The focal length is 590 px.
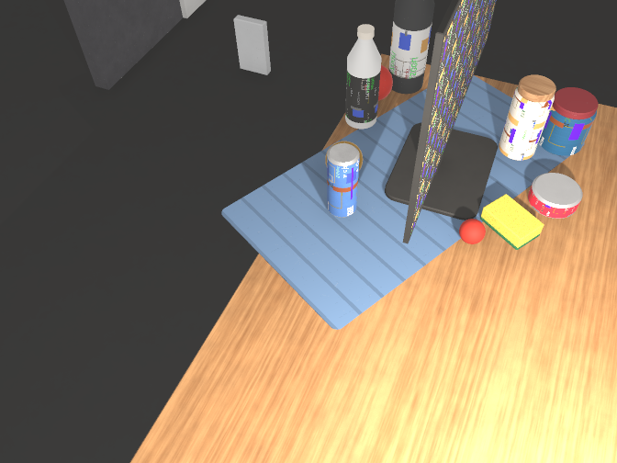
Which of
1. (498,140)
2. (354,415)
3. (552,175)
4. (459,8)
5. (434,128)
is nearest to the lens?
(459,8)

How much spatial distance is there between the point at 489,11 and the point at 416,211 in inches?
17.61

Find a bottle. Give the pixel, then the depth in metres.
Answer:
(363, 80), 1.102 metres

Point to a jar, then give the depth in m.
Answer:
[527, 117], 1.040 m

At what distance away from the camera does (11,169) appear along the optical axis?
2.304 metres

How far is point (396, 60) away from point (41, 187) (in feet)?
5.182

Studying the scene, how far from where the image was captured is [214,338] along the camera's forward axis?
90.4 cm

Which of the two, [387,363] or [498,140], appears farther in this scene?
[498,140]

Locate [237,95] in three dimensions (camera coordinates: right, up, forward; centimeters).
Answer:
(-30.7, 58.4, 255.6)

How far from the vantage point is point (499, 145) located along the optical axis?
1142 mm

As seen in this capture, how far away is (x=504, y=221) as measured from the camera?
99.2 centimetres

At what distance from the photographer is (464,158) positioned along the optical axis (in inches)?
44.05

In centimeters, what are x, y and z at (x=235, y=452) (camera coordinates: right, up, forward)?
(-9.8, -29.6, 79.4)

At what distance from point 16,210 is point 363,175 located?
5.179 ft

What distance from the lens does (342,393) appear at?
84.3cm

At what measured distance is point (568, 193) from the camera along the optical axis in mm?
1025

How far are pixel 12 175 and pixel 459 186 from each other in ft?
6.131

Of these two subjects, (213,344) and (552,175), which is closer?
(213,344)

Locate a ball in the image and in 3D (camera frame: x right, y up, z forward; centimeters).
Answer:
(472, 231), at (26.9, 0.1, 97.2)

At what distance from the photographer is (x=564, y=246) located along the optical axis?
99.7 cm

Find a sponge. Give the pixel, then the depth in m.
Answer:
(511,221), 0.991 m
